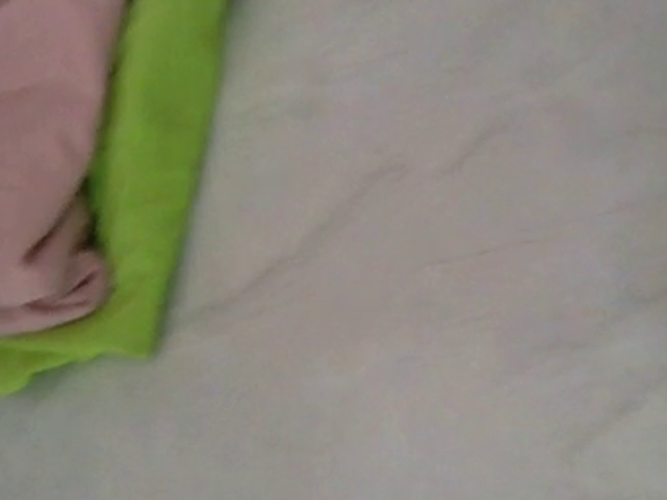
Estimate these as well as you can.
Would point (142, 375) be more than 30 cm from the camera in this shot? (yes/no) yes
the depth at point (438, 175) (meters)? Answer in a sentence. Point (438, 175) sits 0.371 m from the camera.
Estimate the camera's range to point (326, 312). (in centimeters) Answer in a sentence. The distance between the lens and point (326, 312) is 38.0 cm.
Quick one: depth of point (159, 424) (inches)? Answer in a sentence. Measured from the camera, point (159, 424) is 16.4 in away.
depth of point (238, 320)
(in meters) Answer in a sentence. From where the picture was taken, point (238, 320) is about 0.411 m away.
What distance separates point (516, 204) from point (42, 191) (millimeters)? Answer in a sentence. In the real scene, point (516, 204) and point (42, 191) are separated by 254 mm, point to point.
